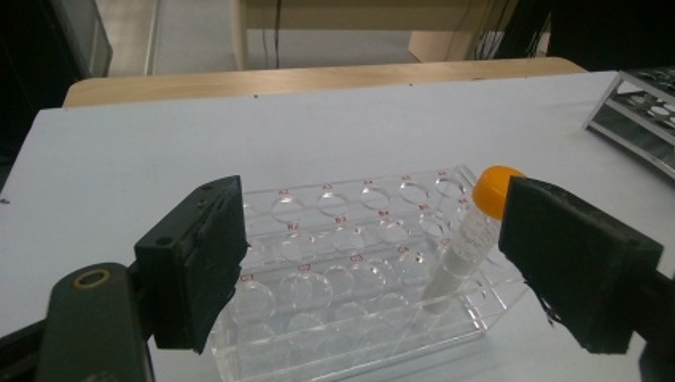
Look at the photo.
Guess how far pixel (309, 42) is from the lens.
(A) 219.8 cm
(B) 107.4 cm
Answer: (A)
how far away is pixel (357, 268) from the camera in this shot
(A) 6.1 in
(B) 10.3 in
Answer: (A)
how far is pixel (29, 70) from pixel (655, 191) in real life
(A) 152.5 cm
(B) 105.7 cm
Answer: (A)
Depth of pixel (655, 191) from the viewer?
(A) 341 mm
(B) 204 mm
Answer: (A)
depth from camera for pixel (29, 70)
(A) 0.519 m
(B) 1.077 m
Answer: (B)
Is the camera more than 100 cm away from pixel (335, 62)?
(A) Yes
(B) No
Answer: (A)
